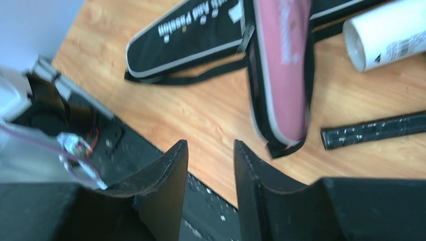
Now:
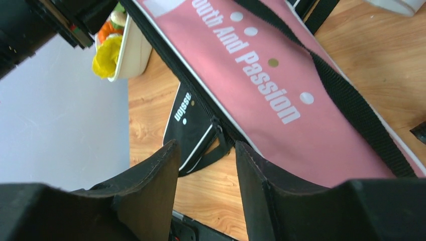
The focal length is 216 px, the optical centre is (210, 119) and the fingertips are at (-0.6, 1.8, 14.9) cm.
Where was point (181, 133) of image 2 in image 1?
[156, 46]
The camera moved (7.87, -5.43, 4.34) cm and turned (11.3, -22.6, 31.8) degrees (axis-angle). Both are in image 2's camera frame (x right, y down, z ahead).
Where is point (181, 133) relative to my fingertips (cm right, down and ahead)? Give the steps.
In image 1: (156, 46)
Lens distortion: small
With the camera's turn undone = (156, 46) rotated by (-11.3, 22.6, -31.8) degrees = (222, 105)
Parallax in x = 222 - 181 = 41 px
Pixels from centre = 222 - 210 = 12 px
Depth = (focal length × move right - pixels from centre × move ahead) / parallax = (216 × 7.87 - 12 × 4.34) / 41 = (1699.92 - 52.08) / 41 = 1647.84 / 41 = 40.2 cm
Right of the camera = (x - centre x) × depth / focal length = (181 - 210) × 40.2 / 216 = -5.4 cm
Down from the camera = (y - centre y) × depth / focal length = (133 - 119) × 40.2 / 216 = 2.6 cm
From the fingertips = (right, down, depth) - fingertips = (-5.4, 2.6, 40.2) - (-0.6, 1.8, 14.9) = (-4.8, 0.8, 25.3) cm
Is that point where the fingertips would close? no
